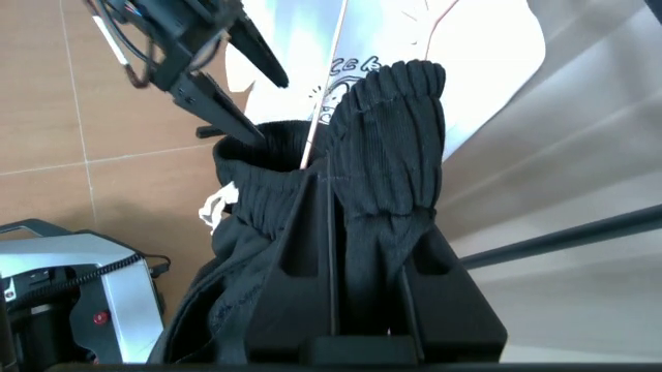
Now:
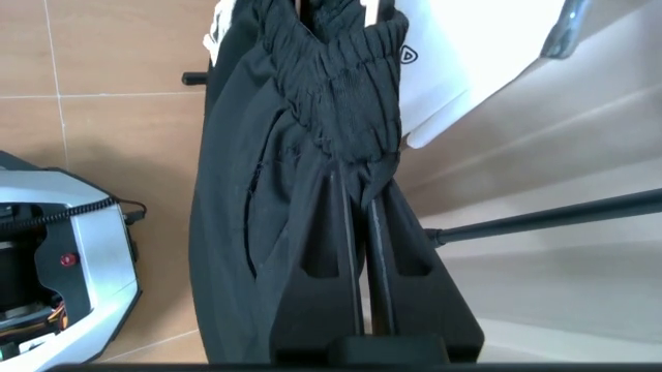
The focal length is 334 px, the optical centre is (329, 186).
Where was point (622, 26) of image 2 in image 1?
[599, 48]
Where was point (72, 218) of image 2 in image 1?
[103, 277]
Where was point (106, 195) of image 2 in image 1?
[132, 252]
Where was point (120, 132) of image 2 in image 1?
[142, 189]
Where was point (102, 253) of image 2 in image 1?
[132, 308]
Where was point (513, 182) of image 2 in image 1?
[522, 203]
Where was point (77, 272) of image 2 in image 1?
[108, 329]
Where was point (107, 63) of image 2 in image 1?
[127, 127]
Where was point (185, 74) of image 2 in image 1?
[199, 129]
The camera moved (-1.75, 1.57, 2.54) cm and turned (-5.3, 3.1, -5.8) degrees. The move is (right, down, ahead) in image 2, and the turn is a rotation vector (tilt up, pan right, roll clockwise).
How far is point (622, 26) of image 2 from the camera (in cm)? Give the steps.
Same point in image 1: (599, 48)
Lens distortion: small
Without the rotation = (599, 48) rotated by (5.3, -3.1, 5.8) degrees = (594, 45)
Disparity in x = 594 - 622 = -28 px
Pixels from centre = 594 - 329 = 265 px
Depth = (focal length × move right - pixels from centre × move ahead) / disparity = (334 × (-1.75) - 265 × 2.54) / (-28) = (-584.5 - 673.1) / (-28) = -1257.6 / (-28) = 44.9 cm
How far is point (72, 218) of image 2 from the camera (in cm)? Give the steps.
Same point in image 1: (103, 277)
Lens distortion: small
Without the rotation = (103, 277) rotated by (5.3, -3.1, 5.8) degrees = (73, 223)
Disparity in y = 223 - 218 = 5 px, too small to triangulate
Depth ≈ 78.3 cm
